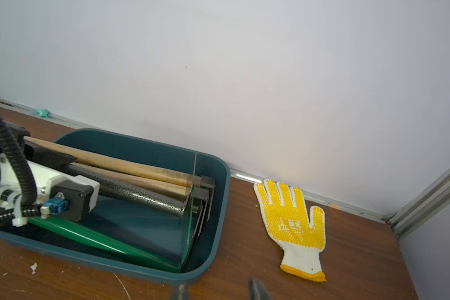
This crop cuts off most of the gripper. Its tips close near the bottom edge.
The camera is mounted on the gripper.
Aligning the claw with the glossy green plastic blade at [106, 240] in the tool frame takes 0.17 m to the left and 0.13 m down.
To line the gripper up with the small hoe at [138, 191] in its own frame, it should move 0.14 m to the left and 0.10 m down.
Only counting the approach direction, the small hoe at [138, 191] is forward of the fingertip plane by 0.26 m.
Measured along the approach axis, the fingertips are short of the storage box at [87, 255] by 0.13 m.
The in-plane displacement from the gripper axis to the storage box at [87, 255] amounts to 0.17 m to the left and 0.11 m down.
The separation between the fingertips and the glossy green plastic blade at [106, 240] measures 0.28 m.
